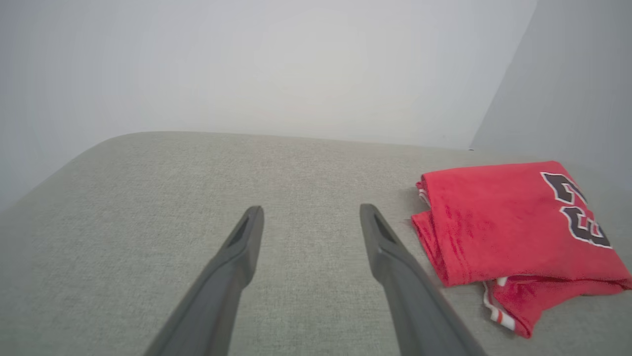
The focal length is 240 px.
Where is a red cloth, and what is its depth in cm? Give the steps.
Location: (507, 225)
Edge pixels: (480, 166), (550, 307)
Apparent size = √((550 − 480)² + (307 − 166)²) = 157 px
Real size ≈ 15.5 cm
Depth = focal length × real size / apparent size = 240 × 15.5 / 157 = 23.7 cm
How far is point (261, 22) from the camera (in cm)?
55.0
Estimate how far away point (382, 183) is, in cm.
34.5
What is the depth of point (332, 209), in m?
0.290
